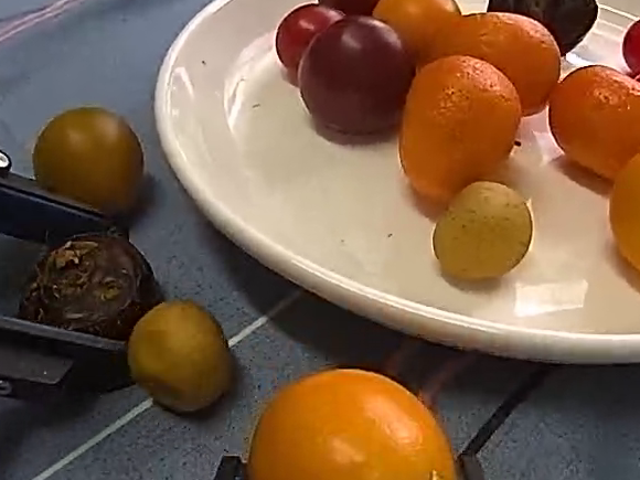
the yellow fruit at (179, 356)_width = 0.027 m
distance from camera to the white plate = 0.209 m
